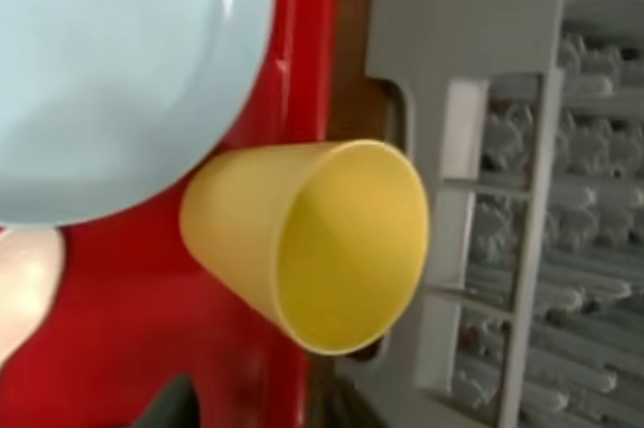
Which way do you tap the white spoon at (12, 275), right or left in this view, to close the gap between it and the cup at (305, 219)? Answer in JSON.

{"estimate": "right"}

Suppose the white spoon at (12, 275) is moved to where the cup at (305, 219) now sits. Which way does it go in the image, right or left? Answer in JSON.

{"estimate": "right"}

